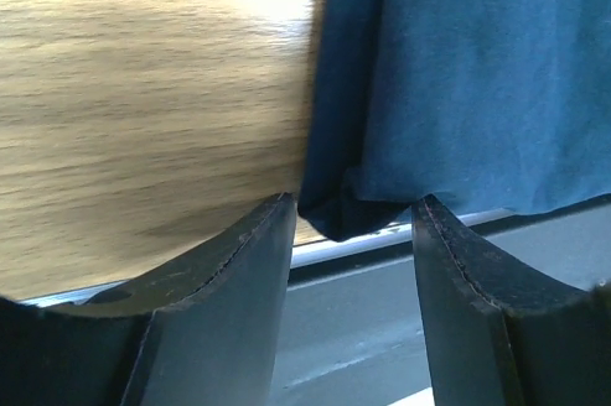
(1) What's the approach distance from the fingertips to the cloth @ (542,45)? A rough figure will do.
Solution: 3 centimetres.
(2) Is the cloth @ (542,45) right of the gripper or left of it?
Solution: Right.
